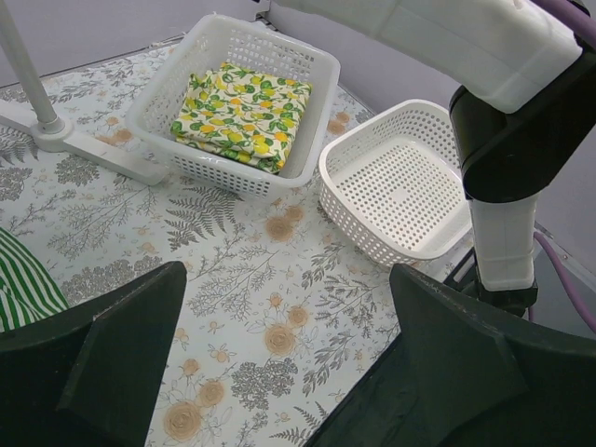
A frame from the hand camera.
- the white basket near 218,39, width
- Probably around 10.5 inches.
- Say the depth of the white basket near 218,39.
- Maybe 26.6 inches.
